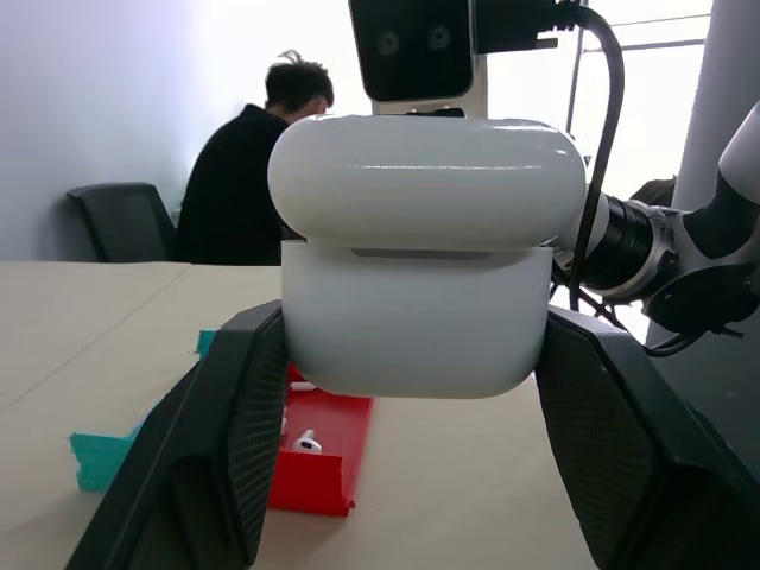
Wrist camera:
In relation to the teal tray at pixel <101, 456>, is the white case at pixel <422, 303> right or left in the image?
right
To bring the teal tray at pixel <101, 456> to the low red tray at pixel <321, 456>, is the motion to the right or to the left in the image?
right
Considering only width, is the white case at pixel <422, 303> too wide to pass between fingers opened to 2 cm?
yep
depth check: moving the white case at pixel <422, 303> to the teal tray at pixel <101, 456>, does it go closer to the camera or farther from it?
farther
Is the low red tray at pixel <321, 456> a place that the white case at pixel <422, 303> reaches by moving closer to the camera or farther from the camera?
farther
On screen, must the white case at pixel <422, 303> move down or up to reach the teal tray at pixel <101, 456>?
down
